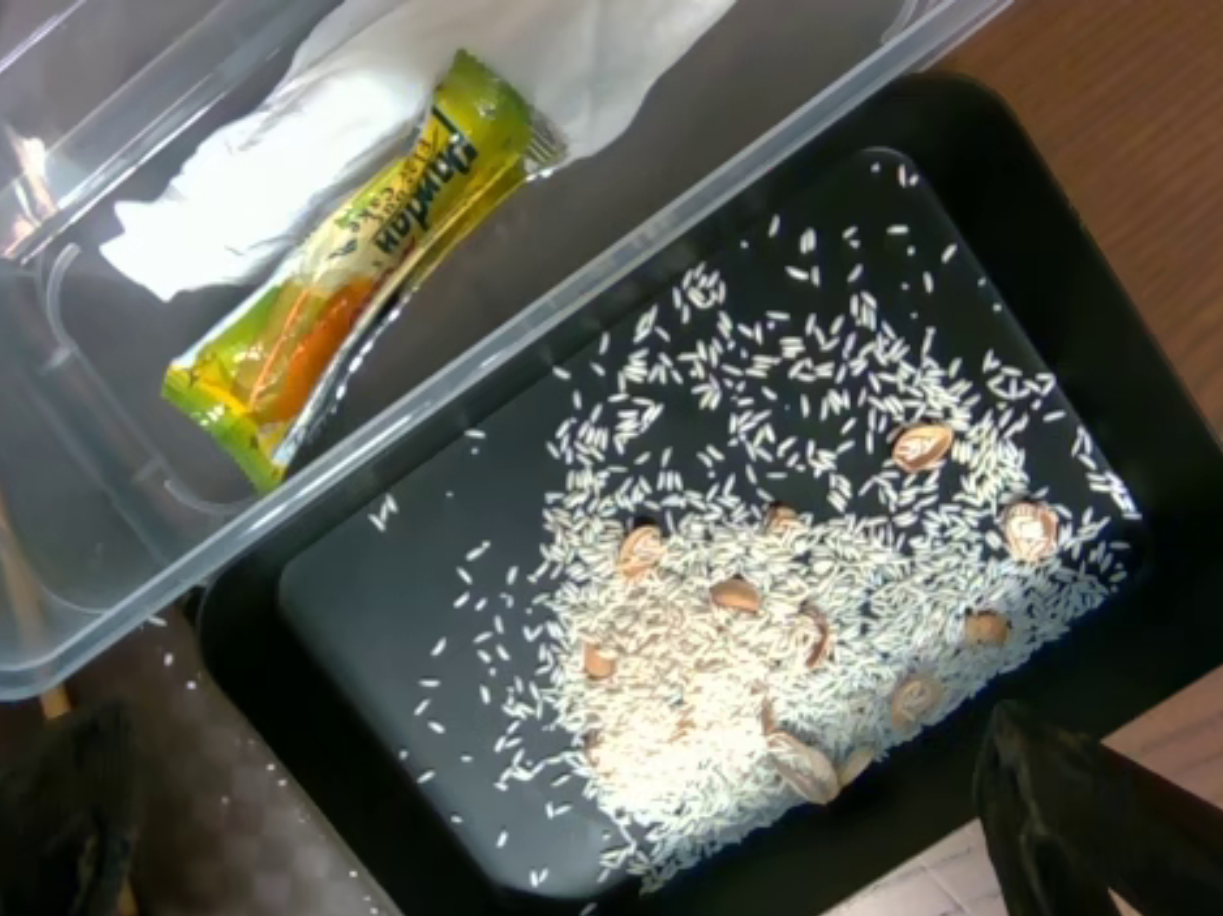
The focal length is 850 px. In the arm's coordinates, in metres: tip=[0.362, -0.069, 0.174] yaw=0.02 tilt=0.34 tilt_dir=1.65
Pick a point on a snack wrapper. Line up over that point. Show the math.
Snack wrapper: at (254, 379)
Spot straight below the gripper: (565, 526)
Error right in the image ≈ -0.093 m
Error up in the image ≈ 0.047 m
Image right, in the arm's axes = (cos(yaw), sin(yaw)) = (cos(0.02), sin(0.02)) = (1.000, 0.020)
Image up, in the arm's axes = (-sin(yaw), cos(yaw)) = (-0.020, 1.000)
Move = error right × image right + error up × image up = -0.093 × (1.000, 0.020) + 0.047 × (-0.020, 1.000) = (-0.094, 0.045) m
New position = tip + move = (0.362, -0.069) + (-0.094, 0.045) = (0.268, -0.024) m
Length of the move = √((-0.094)² + 0.045²) = 0.104 m
Lined up already (within 0.02 m)? 0.104 ≥ 0.02, so no
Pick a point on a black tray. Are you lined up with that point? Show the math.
Black tray: at (1203, 598)
Spot straight below the gripper: (565, 526)
Error right in the image ≈ 0.197 m
Error up in the image ≈ -0.019 m
Image right, in the arm's axes = (cos(yaw), sin(yaw)) = (cos(0.02), sin(0.02)) = (1.000, 0.020)
Image up, in the arm's axes = (-sin(yaw), cos(yaw)) = (-0.020, 1.000)
Move = error right × image right + error up × image up = 0.197 × (1.000, 0.020) + (-0.019) × (-0.020, 1.000) = (0.197, -0.015) m
New position = tip + move = (0.362, -0.069) + (0.197, -0.015) = (0.559, -0.084) m
Length of the move = √(0.197² + (-0.015)²) = 0.198 m
Lined up (within 0.02 m)? 0.198 ≥ 0.02, so no
